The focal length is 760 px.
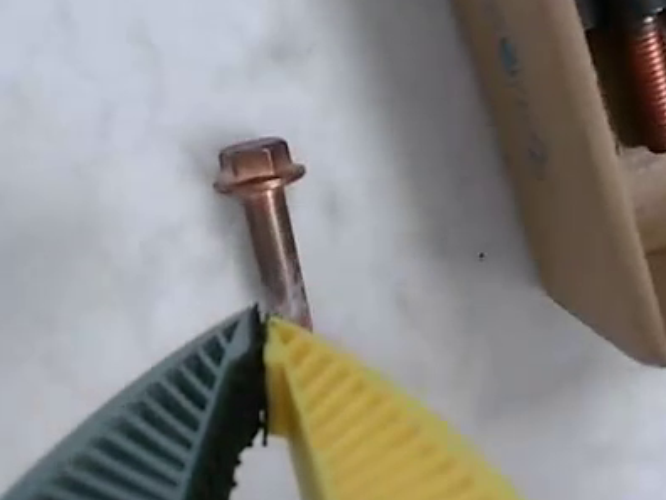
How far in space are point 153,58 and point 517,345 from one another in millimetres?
112

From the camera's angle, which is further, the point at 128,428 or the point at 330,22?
the point at 330,22

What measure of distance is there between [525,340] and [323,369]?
88 mm

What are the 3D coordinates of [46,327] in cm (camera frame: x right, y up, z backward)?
(-6.9, -1.9, -18.3)

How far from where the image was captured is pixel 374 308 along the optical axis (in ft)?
0.609

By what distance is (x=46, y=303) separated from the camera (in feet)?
0.597

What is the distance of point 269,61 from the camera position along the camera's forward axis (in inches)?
6.87

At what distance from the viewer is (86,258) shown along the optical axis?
180 mm

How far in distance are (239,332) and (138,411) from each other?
25 millimetres

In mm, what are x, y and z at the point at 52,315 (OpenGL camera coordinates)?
(-67, -16, -182)

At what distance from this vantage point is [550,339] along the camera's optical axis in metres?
0.190

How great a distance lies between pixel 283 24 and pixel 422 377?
3.61 inches

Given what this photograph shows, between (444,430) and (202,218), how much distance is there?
3.76 inches

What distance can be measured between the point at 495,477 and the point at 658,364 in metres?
0.064

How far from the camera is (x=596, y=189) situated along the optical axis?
13.7 centimetres

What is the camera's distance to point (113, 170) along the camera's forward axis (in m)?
0.177

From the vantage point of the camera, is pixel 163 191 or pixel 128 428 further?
pixel 163 191

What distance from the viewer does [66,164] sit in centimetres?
17.7

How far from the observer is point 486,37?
16.6 cm

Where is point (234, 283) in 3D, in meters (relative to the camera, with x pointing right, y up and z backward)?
(-0.024, -0.008, -0.182)

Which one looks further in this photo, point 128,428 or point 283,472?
point 283,472
